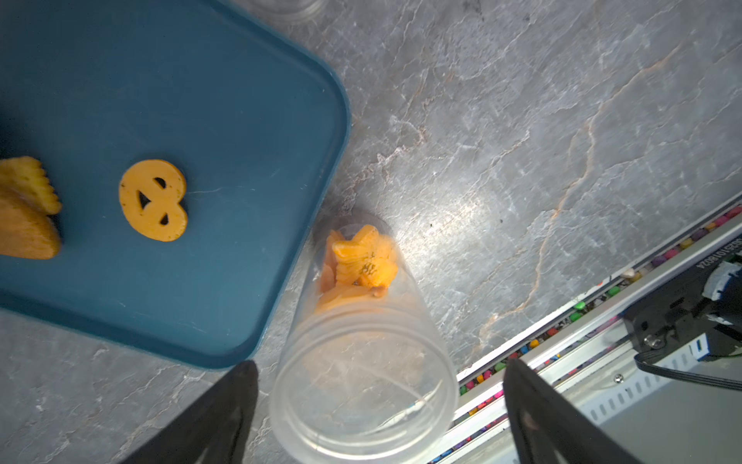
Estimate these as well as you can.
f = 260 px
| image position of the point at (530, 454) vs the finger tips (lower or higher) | lower |
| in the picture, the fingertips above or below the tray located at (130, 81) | below |
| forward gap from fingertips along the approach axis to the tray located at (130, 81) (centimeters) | 11 |
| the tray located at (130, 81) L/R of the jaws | left |
